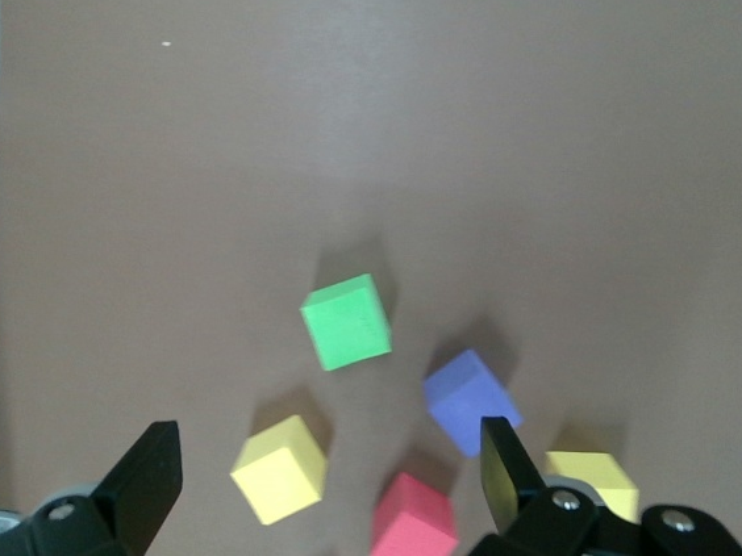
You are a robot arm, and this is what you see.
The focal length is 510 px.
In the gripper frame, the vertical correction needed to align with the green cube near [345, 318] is 0.04 m down.
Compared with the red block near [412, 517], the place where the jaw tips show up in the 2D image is higher.
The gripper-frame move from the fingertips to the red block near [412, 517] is 0.06 m to the right, 0.23 m down and 0.28 m forward.
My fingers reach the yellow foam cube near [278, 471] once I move 0.07 m to the left, 0.18 m down and 0.28 m forward.
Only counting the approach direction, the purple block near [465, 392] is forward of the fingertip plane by 0.27 m.
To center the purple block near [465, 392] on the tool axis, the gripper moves 0.10 m to the right and 0.10 m down.
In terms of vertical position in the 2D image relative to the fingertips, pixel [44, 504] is further down.
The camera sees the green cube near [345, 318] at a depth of 0.44 m.
